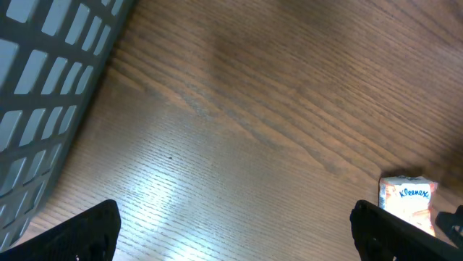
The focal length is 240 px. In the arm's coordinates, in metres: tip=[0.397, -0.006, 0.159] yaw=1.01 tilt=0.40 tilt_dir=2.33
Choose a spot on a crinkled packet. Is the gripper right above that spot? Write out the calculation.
Crinkled packet: at (406, 192)
Going straight down, the gripper lands at: (216, 151)
Offset right in the image: about 0.213 m
Offset up in the image: about -0.044 m
Image right, in the arm's axes = (cos(yaw), sin(yaw)) = (cos(1.01), sin(1.01)) = (0.532, 0.847)
Image up, in the arm's axes = (-sin(yaw), cos(yaw)) = (-0.847, 0.532)
Move = offset right * image right + offset up * image up = 0.213 * (0.532, 0.847) + (-0.044) * (-0.847, 0.532) = (0.151, 0.157) m
Goal = tip + move = (0.397, -0.006) + (0.151, 0.157) = (0.548, 0.151) m
Distance to move = sqrt(0.151^2 + 0.157^2) = 0.218 m
Lined up (within 0.02 m)? 0.218 >= 0.02, so no
